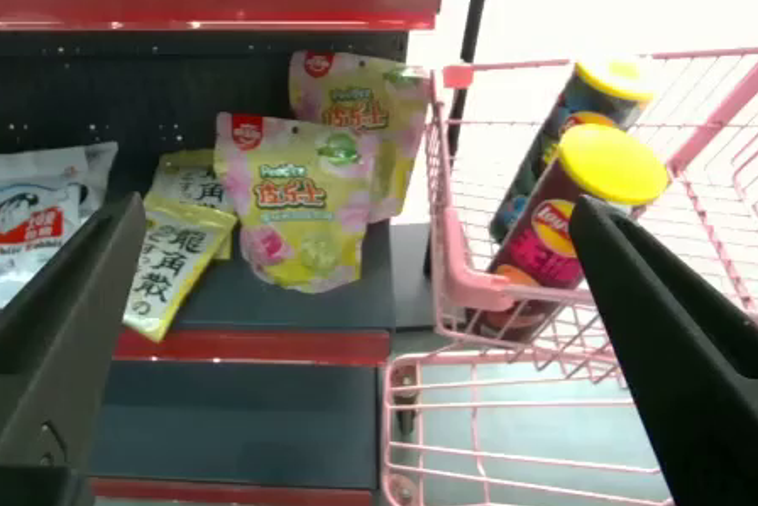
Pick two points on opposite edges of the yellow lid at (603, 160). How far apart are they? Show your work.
True span ≈ 6.6 cm
Edges: (563, 140), (662, 190)
Span in pixels = √((662 − 563)² + (190 − 140)²) = 111 px
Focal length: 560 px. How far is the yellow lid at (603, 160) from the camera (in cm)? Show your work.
Distance = focal length × true span / span in pixels = 560 × 6.6 / 111 = 33.3 cm
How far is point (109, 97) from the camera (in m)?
0.751
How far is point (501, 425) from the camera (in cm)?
105.6
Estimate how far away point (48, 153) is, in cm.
72.3
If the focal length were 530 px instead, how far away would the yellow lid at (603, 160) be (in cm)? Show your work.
Distance = focal length × true span / span in pixels = 530 × 6.6 / 111 = 31.5 cm
